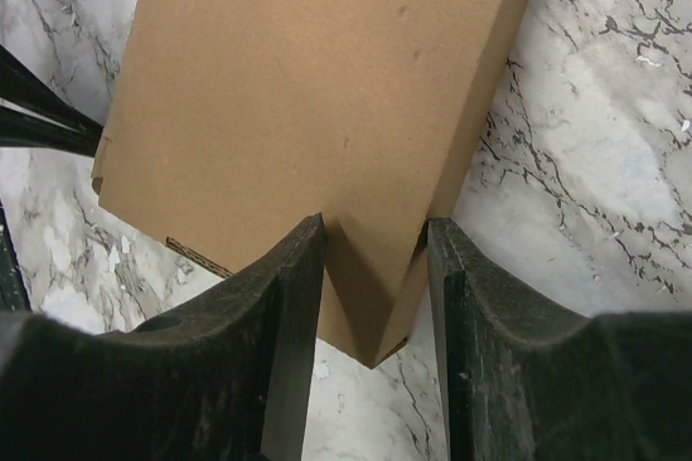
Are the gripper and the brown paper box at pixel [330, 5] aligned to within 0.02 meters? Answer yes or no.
No.
